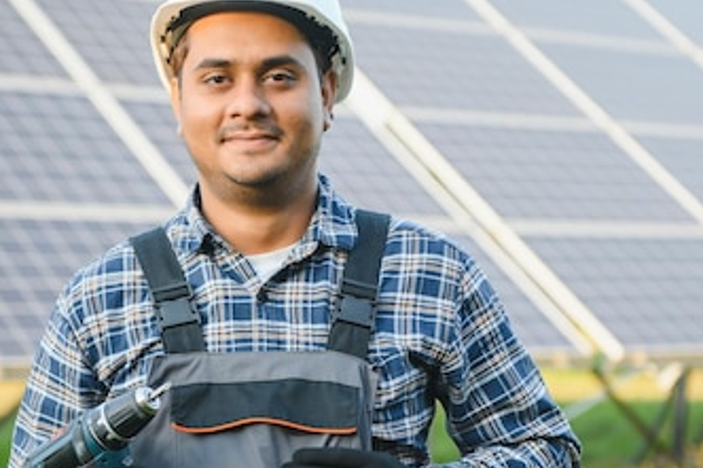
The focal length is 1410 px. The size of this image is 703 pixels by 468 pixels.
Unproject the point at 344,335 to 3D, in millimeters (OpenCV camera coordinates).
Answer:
(-12, 161, 2231)

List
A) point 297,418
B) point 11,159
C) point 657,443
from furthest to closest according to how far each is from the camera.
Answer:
point 657,443, point 11,159, point 297,418

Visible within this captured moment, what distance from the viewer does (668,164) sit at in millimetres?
10634

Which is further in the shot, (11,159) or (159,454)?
(11,159)

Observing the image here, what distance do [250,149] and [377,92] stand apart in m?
7.87

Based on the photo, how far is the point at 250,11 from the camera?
235cm

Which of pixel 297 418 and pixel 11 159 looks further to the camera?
pixel 11 159

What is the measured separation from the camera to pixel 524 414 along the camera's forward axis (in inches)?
96.6

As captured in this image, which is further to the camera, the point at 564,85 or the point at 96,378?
the point at 564,85

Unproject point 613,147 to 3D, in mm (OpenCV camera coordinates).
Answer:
(1955, -647, 10605)

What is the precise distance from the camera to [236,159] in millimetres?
2296

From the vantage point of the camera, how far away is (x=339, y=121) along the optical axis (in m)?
9.55

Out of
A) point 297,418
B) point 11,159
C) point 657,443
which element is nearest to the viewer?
point 297,418

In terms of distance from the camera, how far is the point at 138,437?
2221mm

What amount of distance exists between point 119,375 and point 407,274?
1.65 ft

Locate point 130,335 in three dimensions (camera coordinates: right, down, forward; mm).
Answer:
(-361, 166, 2291)

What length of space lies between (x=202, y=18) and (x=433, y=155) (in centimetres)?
733

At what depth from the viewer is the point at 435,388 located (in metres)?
2.43

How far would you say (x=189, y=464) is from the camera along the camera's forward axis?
2181 millimetres

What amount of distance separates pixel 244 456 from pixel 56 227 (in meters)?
5.67

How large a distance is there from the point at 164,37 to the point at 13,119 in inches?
238

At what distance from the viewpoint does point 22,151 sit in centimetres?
812

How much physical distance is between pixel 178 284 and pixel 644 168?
338 inches
